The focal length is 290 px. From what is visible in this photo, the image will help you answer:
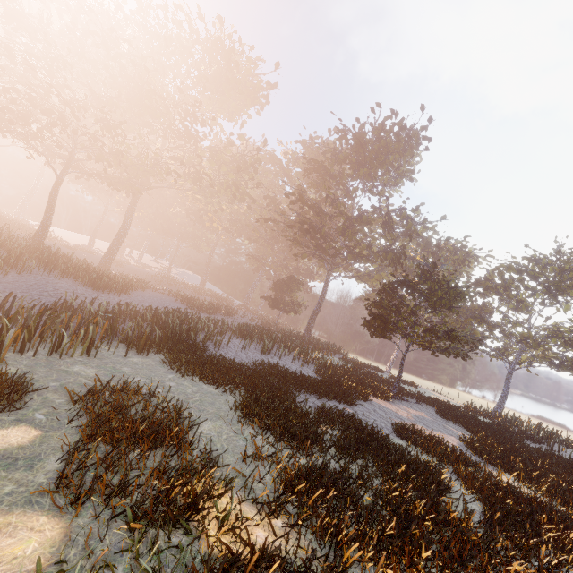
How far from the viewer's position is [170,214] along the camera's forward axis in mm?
62375

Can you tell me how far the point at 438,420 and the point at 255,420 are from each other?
13035mm

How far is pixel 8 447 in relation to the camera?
4.36 m

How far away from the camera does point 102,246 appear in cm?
7088

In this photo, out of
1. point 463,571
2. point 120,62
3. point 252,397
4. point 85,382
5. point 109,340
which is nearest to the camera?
point 463,571

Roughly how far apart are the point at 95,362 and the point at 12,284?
12.5 meters

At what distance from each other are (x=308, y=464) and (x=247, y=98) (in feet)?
164

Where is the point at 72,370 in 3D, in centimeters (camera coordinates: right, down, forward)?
(-568, 223, 762)

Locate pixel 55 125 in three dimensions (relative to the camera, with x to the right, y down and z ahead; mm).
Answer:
(-18319, -12770, 22766)

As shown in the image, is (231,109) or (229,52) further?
(231,109)

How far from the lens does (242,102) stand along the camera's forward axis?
44.3 meters

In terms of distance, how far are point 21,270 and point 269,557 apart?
24.0 metres

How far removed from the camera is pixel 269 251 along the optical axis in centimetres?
5488

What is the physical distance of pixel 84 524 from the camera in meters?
3.34

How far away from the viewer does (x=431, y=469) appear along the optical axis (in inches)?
324

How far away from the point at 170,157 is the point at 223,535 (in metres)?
37.8

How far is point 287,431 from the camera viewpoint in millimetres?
7516

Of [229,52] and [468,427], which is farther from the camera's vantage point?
[229,52]

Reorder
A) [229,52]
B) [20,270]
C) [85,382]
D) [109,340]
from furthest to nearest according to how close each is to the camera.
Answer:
[229,52]
[20,270]
[109,340]
[85,382]

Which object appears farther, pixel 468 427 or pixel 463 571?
pixel 468 427

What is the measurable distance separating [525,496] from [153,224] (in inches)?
2545

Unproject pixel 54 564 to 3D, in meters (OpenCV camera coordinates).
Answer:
(-2.42, 2.90, 2.99)

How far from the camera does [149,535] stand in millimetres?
3418
